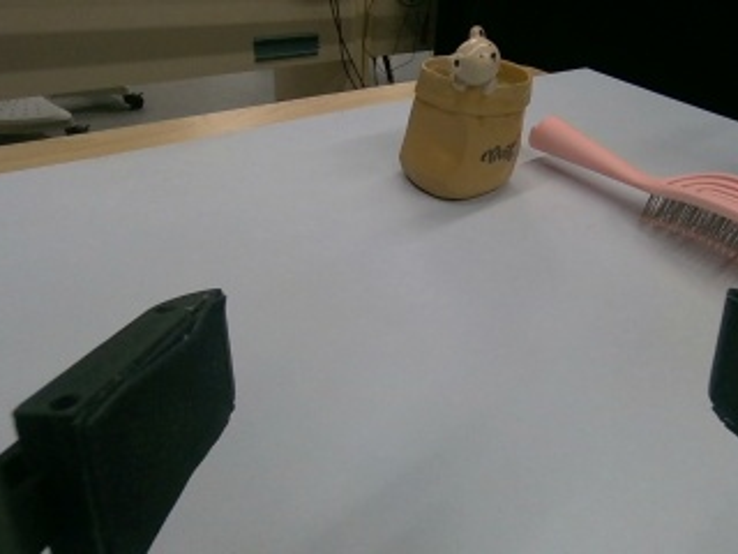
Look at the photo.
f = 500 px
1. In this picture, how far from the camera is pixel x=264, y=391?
20.5cm
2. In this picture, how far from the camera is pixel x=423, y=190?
34.6cm
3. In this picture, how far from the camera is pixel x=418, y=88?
32.0cm
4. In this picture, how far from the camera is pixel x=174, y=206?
31.4cm
